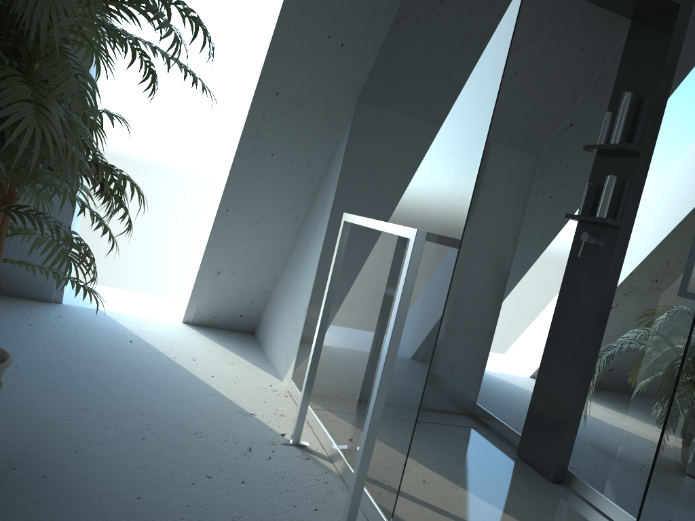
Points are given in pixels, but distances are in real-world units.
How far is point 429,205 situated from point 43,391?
1.50 metres

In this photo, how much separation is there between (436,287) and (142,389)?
1.35 metres

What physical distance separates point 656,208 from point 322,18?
1500 millimetres

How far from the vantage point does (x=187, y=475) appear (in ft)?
5.83

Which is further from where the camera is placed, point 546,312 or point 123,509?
point 546,312

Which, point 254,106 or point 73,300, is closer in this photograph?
point 254,106

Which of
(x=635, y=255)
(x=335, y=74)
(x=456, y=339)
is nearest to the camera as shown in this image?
(x=635, y=255)

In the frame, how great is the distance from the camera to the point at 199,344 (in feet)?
10.6

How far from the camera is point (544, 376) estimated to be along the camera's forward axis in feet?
8.48

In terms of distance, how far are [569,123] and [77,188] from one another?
2.32m

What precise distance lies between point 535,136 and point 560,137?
12cm

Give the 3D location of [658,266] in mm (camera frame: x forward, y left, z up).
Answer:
(2217, -1146, -24)

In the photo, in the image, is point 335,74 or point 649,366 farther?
point 335,74

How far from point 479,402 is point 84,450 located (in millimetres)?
1973

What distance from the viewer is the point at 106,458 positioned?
5.79 ft

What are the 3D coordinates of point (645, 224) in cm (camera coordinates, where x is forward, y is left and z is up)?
(231, -114, 14)

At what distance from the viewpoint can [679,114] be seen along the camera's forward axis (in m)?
2.26

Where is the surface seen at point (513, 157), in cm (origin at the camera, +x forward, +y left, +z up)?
(299, -82, 51)

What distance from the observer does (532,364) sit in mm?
2771

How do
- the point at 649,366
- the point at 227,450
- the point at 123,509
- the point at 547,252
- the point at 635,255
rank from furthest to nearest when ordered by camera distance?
the point at 547,252, the point at 635,255, the point at 649,366, the point at 227,450, the point at 123,509

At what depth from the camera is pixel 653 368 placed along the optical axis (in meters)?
2.15

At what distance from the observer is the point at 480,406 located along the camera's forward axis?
3.08 meters

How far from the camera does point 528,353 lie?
2.81 metres
